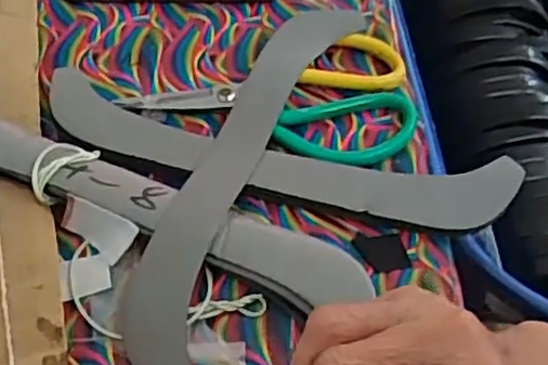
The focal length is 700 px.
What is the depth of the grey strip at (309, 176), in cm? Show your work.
Edges: (51, 108), (512, 202)
Real size ≈ 28.6 cm
Size in the image = √((512 − 51)² + (202 − 108)²) = 470 px
Distance = focal length × real size ÷ size in the image = 700 × 28.6 ÷ 470 = 42.6 cm
